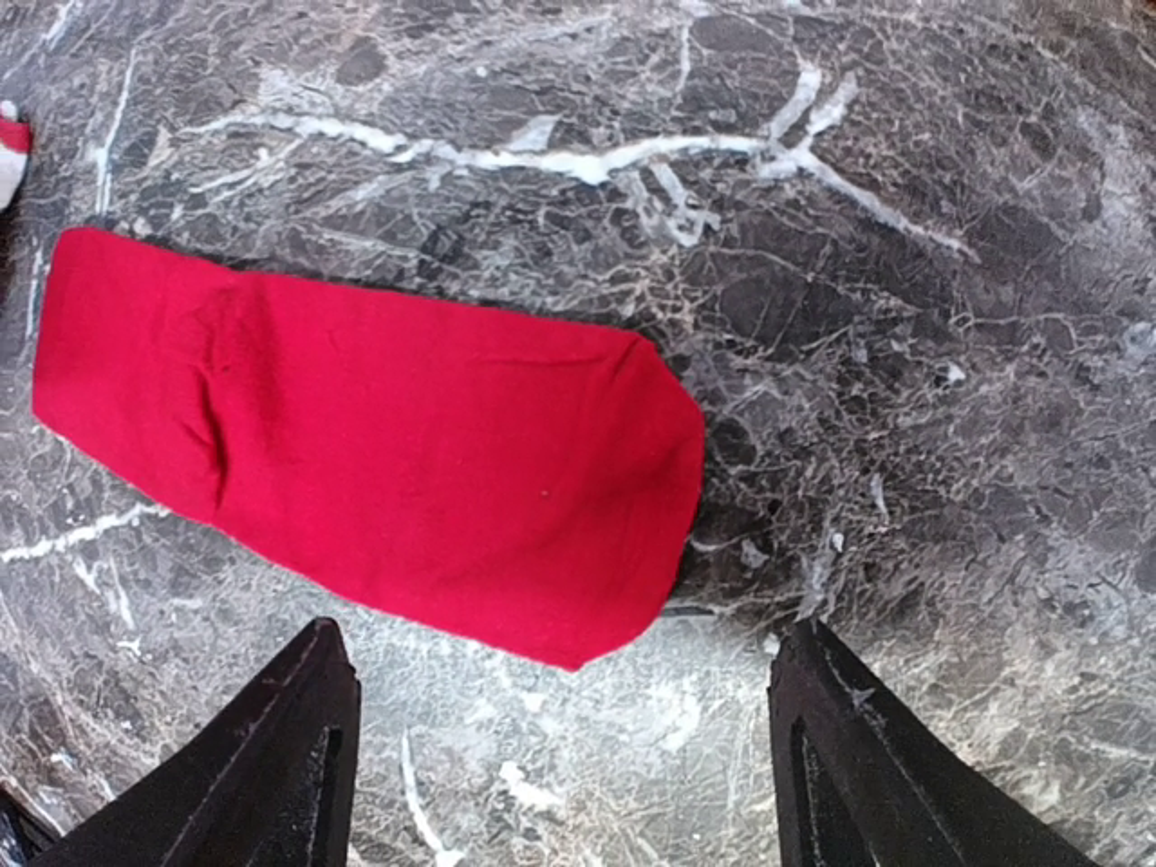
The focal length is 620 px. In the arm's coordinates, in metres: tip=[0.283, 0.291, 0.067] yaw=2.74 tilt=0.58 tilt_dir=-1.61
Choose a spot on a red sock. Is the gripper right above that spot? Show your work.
Red sock: at (483, 474)
Where the gripper would land: (624, 559)
Gap right in the picture ≈ -0.033 m
Gap up in the picture ≈ 0.018 m
Picture right, in the arm's axes = (cos(yaw), sin(yaw)) = (cos(2.74), sin(2.74)) = (-0.920, 0.391)
Picture up, in the arm's axes = (-sin(yaw), cos(yaw)) = (-0.391, -0.920)
Move = gap right × picture right + gap up × picture up = -0.033 × (-0.920, 0.391) + 0.018 × (-0.391, -0.920) = (0.023, -0.029) m
New position = tip + move = (0.283, 0.291) + (0.023, -0.029) = (0.306, 0.262) m
Distance to move = √(0.023² + (-0.029)²) = 0.037 m
Lined up (within 0.02 m)? 0.037 ≥ 0.02, so no
